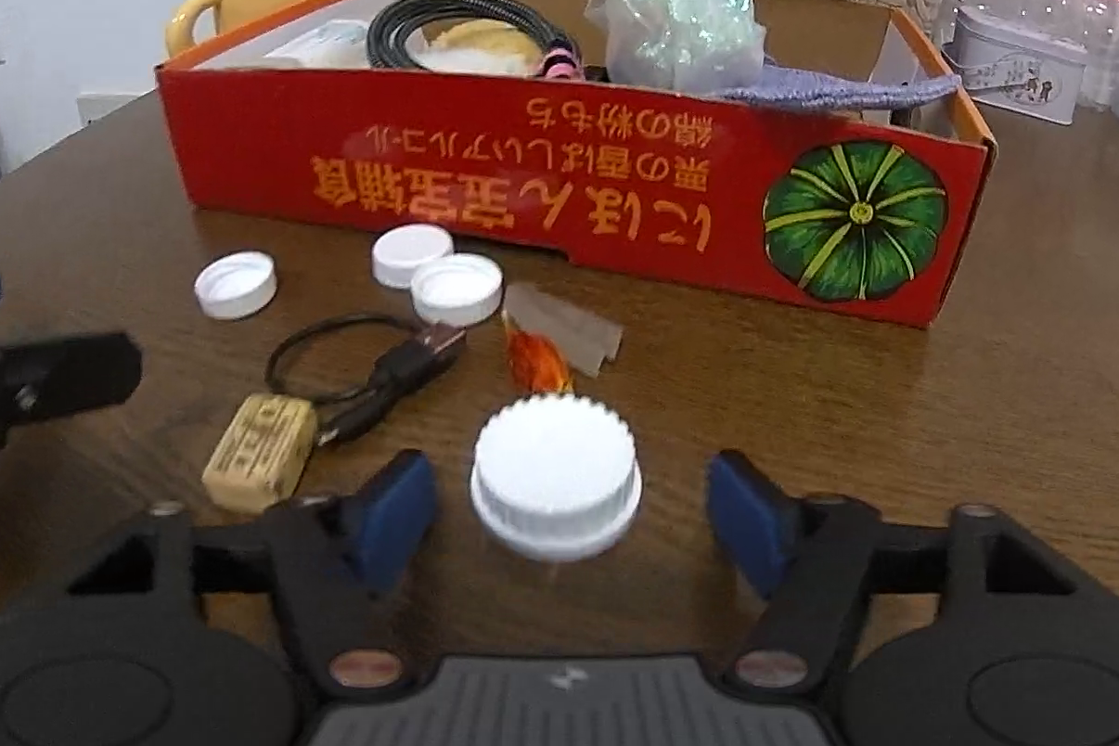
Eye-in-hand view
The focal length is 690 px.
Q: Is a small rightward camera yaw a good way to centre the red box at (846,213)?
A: yes
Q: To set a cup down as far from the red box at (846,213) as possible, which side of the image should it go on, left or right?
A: left
